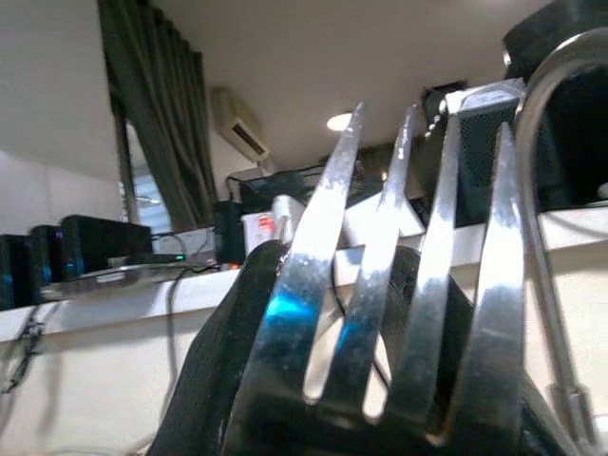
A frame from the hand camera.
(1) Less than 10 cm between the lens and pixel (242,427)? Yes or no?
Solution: Yes
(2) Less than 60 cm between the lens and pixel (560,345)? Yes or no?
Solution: Yes
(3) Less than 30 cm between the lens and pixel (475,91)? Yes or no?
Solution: No
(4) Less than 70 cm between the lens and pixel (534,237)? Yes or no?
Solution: Yes
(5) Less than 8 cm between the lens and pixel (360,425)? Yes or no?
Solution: Yes
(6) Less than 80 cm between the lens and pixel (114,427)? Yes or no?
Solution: Yes
